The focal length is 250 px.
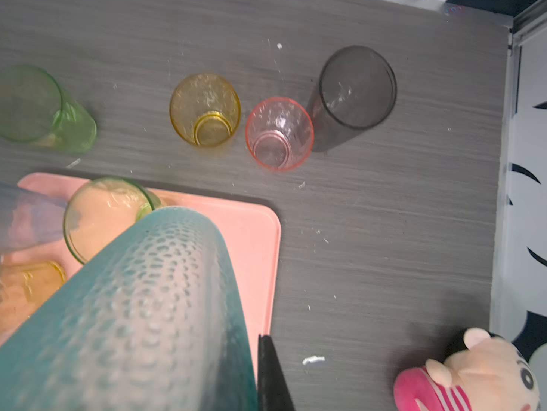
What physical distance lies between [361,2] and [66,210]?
0.508 m

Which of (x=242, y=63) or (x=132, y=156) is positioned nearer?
(x=132, y=156)

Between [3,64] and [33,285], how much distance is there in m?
0.316

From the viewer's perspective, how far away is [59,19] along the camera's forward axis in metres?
0.359

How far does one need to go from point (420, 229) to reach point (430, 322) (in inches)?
5.37

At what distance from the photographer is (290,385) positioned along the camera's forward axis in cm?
37.8

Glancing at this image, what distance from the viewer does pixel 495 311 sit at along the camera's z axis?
42.9 cm

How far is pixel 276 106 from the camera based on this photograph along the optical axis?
0.321m

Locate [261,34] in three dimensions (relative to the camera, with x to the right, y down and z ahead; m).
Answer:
(-0.021, -0.257, 0.400)

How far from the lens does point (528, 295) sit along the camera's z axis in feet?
1.437

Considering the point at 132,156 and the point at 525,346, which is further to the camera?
the point at 525,346

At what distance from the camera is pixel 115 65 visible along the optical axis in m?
0.367

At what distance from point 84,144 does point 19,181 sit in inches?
4.14

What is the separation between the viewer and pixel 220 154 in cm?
38.2

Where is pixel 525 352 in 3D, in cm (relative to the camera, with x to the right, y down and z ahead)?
(40.5, 22.0, 43.1)

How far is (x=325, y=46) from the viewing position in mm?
413

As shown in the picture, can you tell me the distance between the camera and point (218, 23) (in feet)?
1.284

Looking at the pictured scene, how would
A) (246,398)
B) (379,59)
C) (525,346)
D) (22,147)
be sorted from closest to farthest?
(246,398), (379,59), (22,147), (525,346)

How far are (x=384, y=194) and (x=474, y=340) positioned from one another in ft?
0.714

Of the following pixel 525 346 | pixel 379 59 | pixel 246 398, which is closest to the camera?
pixel 246 398

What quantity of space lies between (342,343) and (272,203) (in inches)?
8.93

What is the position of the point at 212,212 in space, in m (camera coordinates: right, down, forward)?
(-0.093, 0.010, 0.373)

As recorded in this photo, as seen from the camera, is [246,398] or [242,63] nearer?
[246,398]
